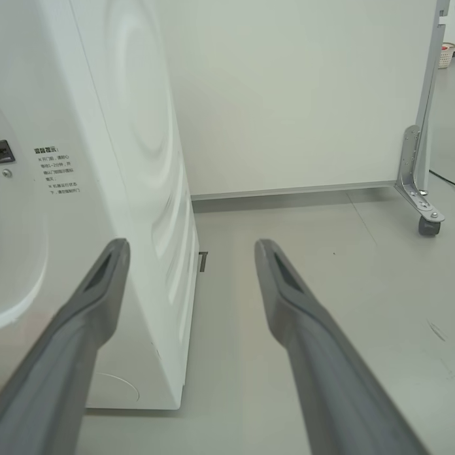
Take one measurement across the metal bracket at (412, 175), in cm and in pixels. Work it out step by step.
Physical span ≈ 21.0 cm
Opposite edges: (403, 140), (425, 220)
Span in pixels = sqrt((425 - 403)^2 + (220 - 140)^2) = 83 px
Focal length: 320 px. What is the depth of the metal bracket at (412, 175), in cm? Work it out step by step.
Depth = focal length * physical span / span in pixels = 320 * 21.0 / 83 = 81.0 cm
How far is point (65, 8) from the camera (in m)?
0.237
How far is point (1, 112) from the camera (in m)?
0.253
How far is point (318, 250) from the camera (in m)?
0.788
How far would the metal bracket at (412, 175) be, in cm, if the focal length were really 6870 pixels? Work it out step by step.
Depth = focal length * physical span / span in pixels = 6870 * 21.0 / 83 = 1738.2 cm
